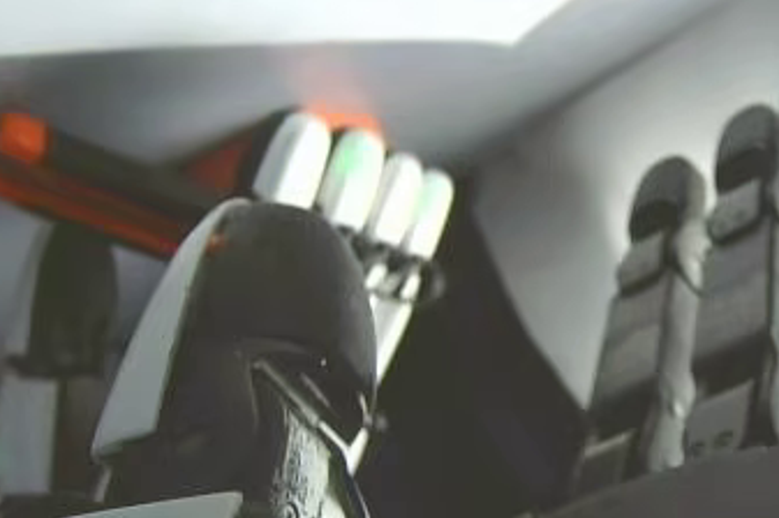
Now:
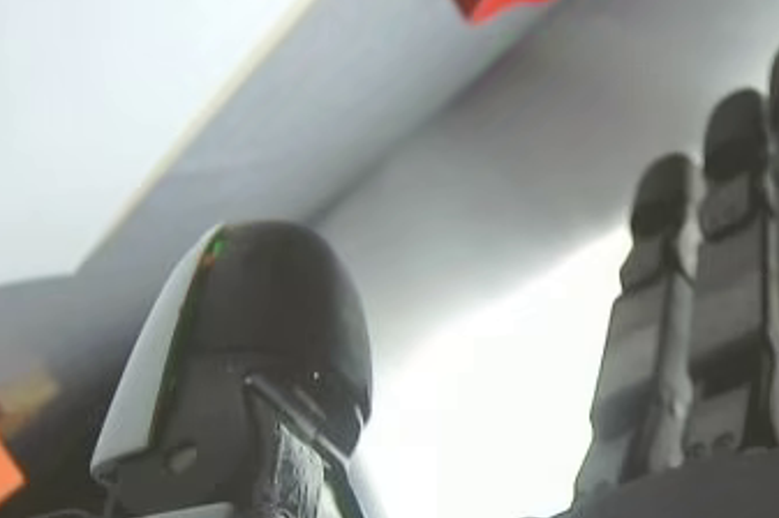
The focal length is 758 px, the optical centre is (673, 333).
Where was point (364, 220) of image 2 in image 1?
[699, 56]
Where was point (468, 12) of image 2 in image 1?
out of view
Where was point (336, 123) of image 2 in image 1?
out of view
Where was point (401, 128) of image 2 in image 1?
out of view
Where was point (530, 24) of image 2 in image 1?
out of view
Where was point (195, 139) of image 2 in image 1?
out of view
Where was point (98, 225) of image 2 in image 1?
out of view
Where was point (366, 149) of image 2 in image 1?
out of view
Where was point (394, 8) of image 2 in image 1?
out of view
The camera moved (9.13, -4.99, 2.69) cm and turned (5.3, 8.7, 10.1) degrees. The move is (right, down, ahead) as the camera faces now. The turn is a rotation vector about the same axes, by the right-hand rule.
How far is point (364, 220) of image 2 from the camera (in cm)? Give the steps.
Same point in image 1: (699, 56)
Lens distortion: small
Without the rotation = (699, 56) rotated by (-5.3, -8.7, -10.1) degrees = (543, 140)
Shift in x = 543 - 364 = 179 px
Pixels from centre = 543 - 673 = -130 px
Depth = (focal length * move right - pixels from centre * move ahead) / shift = (758 * 9.13 - (-130) * 2.69) / 179 = (6920.54 - (-349.7)) / 179 = 7270.24 / 179 = 40.6 cm
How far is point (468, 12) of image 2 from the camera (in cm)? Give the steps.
Same point in image 1: out of view, so can't triangulate
Depth ≈ 26.2 cm
